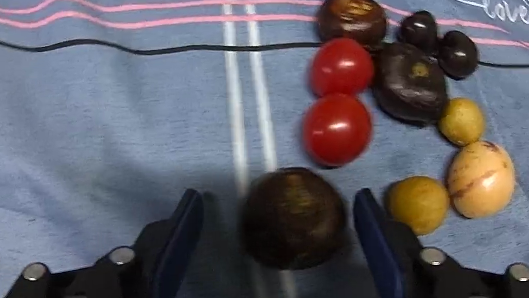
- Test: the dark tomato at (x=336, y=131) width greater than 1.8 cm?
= yes
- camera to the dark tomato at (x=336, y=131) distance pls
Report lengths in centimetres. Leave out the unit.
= 13
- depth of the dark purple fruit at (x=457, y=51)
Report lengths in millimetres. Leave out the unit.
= 172
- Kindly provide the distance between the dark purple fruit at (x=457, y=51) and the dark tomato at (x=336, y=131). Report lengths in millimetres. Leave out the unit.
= 108
